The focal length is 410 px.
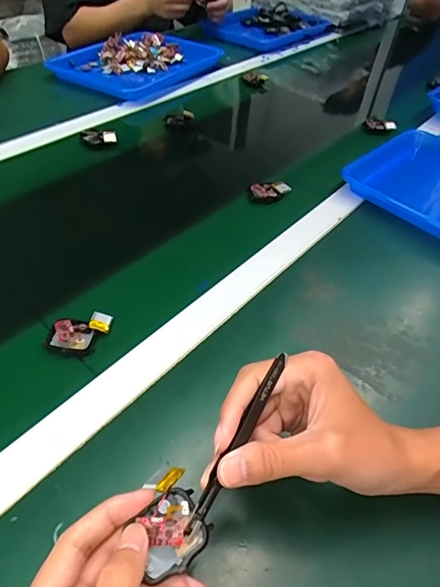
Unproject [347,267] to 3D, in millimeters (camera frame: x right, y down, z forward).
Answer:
(155, -32, 502)

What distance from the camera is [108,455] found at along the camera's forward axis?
1.044ft

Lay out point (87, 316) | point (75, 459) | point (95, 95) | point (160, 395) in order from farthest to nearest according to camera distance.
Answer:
point (95, 95) > point (87, 316) > point (160, 395) > point (75, 459)

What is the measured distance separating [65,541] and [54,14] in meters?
1.19

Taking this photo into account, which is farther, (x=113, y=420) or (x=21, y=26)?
(x=21, y=26)

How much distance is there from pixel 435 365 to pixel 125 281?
331 mm

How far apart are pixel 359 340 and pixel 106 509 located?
0.944 feet

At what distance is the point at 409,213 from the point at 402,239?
0.117 ft

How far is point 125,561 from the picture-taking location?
0.684 ft

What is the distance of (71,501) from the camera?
0.30 metres

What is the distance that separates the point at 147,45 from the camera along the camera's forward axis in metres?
0.95

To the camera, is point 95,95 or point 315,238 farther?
point 95,95

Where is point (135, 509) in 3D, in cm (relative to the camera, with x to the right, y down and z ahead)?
(-4.9, 12.4, 23.6)

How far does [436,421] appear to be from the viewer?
0.36m

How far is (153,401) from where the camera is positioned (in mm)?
351

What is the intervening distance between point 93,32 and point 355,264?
0.95 meters

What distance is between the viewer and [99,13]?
100.1 cm

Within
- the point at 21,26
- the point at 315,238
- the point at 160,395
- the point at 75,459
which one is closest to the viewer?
the point at 75,459

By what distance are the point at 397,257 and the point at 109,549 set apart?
1.499ft

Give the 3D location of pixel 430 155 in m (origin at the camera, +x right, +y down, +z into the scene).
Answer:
(0.351, -0.231, 0.685)

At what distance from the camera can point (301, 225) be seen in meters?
0.54

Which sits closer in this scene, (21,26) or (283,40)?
(283,40)

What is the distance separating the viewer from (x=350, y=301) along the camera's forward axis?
46.2cm
